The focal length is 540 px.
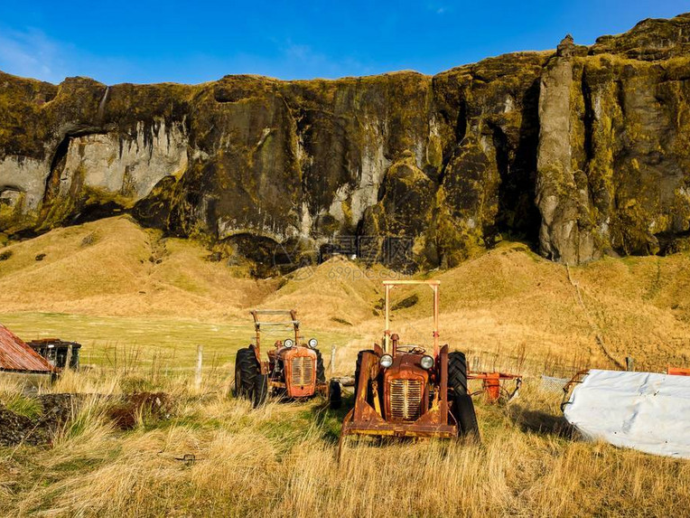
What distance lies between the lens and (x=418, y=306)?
53.9 m

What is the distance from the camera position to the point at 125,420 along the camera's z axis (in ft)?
30.8

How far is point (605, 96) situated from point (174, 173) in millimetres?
57159

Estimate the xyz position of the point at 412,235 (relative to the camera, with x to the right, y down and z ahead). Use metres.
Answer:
(8.26, -2.89, 66.89)

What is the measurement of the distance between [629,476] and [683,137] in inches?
2468

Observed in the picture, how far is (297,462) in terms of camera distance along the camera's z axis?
23.6 feet

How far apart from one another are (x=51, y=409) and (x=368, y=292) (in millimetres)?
52388

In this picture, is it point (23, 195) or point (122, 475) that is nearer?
point (122, 475)

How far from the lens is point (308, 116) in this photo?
77.7 metres

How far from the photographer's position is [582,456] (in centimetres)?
787

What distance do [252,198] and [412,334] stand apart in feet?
141

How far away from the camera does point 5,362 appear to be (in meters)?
12.3

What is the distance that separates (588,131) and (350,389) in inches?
2244

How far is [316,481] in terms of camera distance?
21.2 feet

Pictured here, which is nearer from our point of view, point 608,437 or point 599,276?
point 608,437

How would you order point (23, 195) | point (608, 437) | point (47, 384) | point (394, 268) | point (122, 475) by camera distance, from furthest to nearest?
point (23, 195) → point (394, 268) → point (47, 384) → point (608, 437) → point (122, 475)

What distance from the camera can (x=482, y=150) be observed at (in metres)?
69.5

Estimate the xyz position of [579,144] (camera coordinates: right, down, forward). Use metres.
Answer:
(27.00, -13.22, 62.82)

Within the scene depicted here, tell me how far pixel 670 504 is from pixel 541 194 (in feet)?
186

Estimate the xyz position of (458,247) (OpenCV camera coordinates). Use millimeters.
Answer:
(13627, -1415, 65522)

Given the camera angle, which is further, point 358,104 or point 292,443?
point 358,104

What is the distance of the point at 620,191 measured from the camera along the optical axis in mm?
59923

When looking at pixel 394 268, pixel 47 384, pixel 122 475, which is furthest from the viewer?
pixel 394 268
